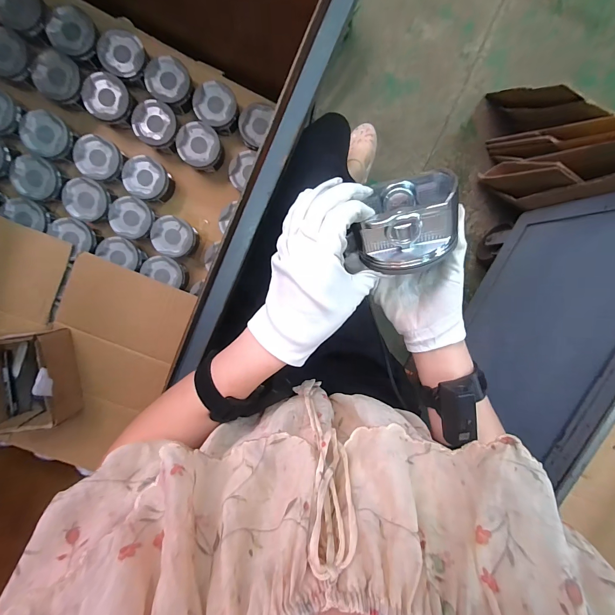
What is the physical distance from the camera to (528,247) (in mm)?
819

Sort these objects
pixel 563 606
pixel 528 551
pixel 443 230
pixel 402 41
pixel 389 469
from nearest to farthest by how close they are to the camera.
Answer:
pixel 563 606 → pixel 528 551 → pixel 389 469 → pixel 443 230 → pixel 402 41

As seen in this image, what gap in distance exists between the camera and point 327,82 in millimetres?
956

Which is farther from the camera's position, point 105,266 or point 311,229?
point 105,266

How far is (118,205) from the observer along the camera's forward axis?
0.687 m

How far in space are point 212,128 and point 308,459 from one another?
0.697 metres

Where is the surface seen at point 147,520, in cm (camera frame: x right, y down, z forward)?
(-10.1, 13.4, 19.3)

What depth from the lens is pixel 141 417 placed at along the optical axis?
0.316 m

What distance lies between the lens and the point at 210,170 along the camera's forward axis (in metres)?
0.728

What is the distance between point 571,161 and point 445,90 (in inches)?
20.80

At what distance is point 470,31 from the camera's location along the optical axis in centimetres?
97.6

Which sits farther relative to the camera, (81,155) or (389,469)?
(81,155)

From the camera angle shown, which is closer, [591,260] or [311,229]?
[311,229]

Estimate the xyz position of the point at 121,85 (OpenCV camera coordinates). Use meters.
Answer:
(-0.400, -0.477, 0.657)

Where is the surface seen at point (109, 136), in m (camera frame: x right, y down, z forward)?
(-0.470, -0.406, 0.726)

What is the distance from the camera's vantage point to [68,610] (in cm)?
15.4

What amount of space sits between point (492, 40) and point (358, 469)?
137.9 centimetres

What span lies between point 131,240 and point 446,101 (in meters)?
1.068

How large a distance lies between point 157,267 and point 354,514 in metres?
0.675

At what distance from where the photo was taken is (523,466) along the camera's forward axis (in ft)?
0.676

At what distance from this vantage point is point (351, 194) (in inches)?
10.03

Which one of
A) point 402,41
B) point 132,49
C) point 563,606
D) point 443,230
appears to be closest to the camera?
point 563,606

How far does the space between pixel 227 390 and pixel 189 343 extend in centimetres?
13.6
